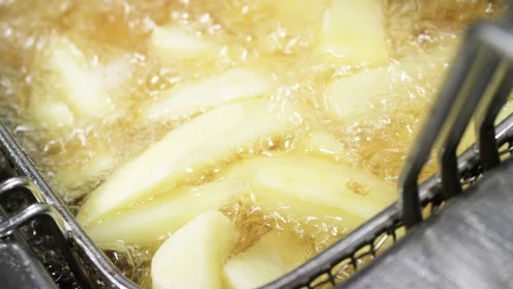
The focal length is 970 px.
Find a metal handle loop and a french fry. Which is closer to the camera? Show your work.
Metal handle loop: at (12, 219), depth ~ 33.1 cm
French fry: at (183, 155), depth ~ 39.0 cm
Compare the depths: 33.1 < 39.0
Closer: metal handle loop
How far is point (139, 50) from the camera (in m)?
0.458
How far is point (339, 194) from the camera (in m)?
0.363
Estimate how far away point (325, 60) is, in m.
0.424
